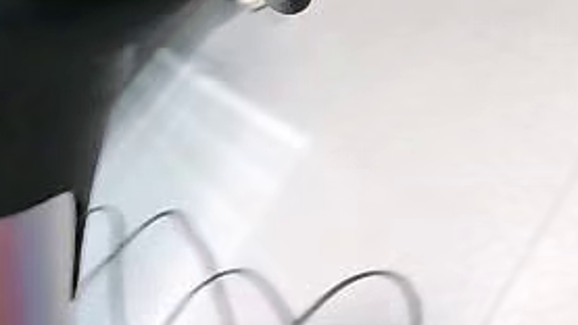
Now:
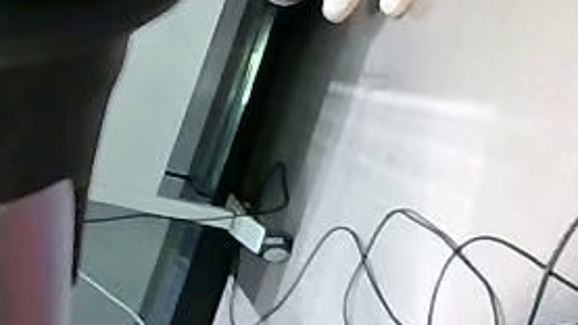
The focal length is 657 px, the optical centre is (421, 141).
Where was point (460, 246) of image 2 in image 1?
[219, 273]
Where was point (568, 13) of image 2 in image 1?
[406, 76]
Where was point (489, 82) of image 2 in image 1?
[312, 113]
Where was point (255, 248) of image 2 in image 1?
hidden
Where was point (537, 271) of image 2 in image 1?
out of view
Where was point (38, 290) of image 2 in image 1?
on the gripper
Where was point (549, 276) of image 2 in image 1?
out of view
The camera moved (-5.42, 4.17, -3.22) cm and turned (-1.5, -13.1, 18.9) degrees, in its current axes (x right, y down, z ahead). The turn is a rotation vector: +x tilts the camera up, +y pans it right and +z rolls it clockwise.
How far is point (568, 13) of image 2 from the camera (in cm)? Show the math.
Match in image 1: (406, 76)
Lens distortion: small
Without the rotation = (406, 76) rotated by (1.5, 13.1, -18.9) degrees = (532, 41)
Disparity in x = 532 − 568 = -36 px
Pixels from centre = 532 − 421 = 111 px
Depth = (focal length × move right − pixels from centre × move ahead) / disparity = (657 × (-5.42) − 111 × (-3.22)) / (-36) = (-3560.94 − (-357.42)) / (-36) = -3203.52 / (-36) = 89.0 cm
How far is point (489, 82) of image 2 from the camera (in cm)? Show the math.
Match in image 1: (312, 113)
Lens distortion: small
Without the rotation = (312, 113) rotated by (1.5, 13.1, -18.9) degrees = (455, 108)
Disparity in x = 455 − 489 = -34 px
Pixels from centre = 455 − 421 = 34 px
Depth = (focal length × move right − pixels from centre × move ahead) / disparity = (657 × (-5.42) − 34 × (-3.22)) / (-34) = (-3560.94 − (-109.48)) / (-34) = -3451.46 / (-34) = 101.5 cm
